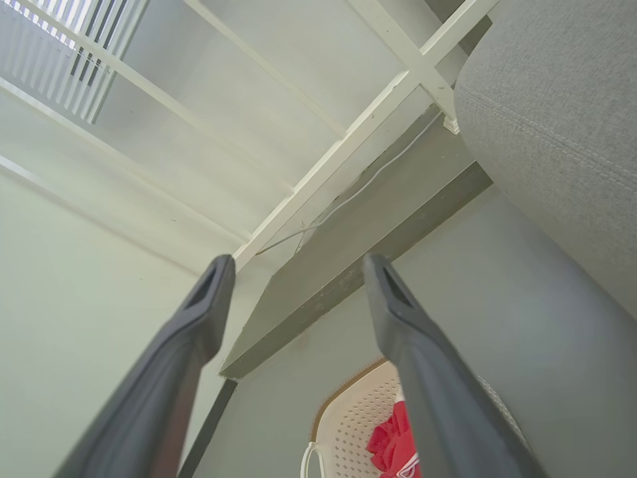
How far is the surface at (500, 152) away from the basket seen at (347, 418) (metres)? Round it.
0.46 metres
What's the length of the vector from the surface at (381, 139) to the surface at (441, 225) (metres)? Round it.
0.36 metres
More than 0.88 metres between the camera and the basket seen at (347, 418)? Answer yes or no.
No
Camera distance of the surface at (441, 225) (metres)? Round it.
0.75 metres
